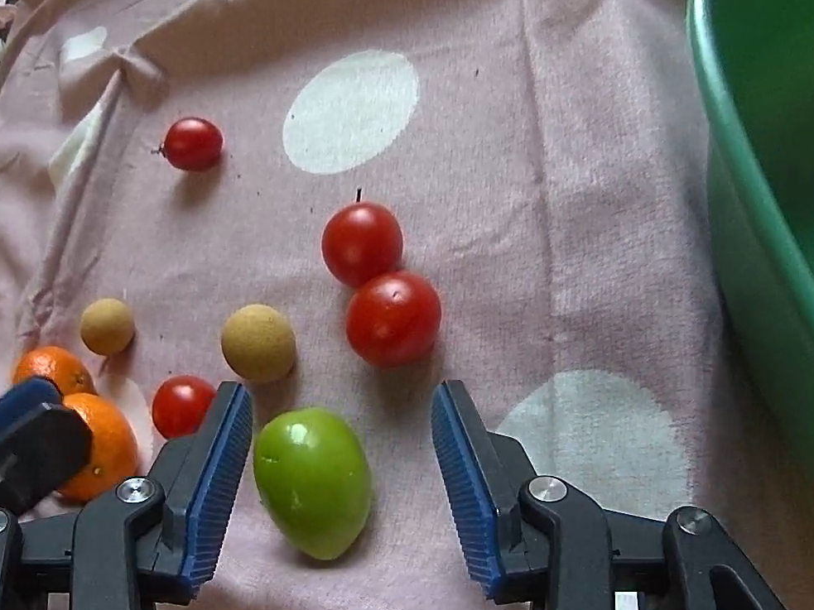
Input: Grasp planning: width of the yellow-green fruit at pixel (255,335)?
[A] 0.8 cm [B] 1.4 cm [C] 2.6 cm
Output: [C]
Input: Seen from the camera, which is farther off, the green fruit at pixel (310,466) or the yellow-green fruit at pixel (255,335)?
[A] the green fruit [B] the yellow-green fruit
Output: [B]
